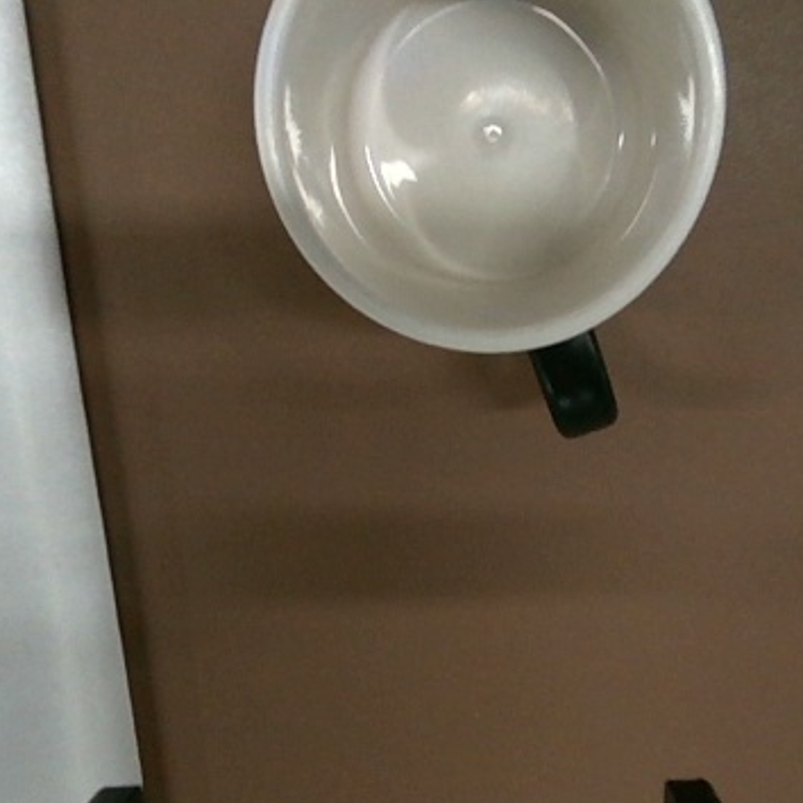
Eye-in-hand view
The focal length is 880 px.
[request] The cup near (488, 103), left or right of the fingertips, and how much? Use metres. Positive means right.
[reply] 0.018
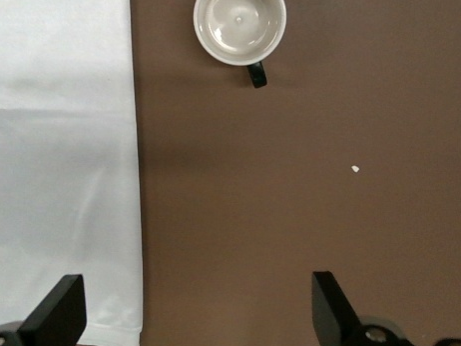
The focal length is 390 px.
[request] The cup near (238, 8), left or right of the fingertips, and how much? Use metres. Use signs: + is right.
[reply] 0.031
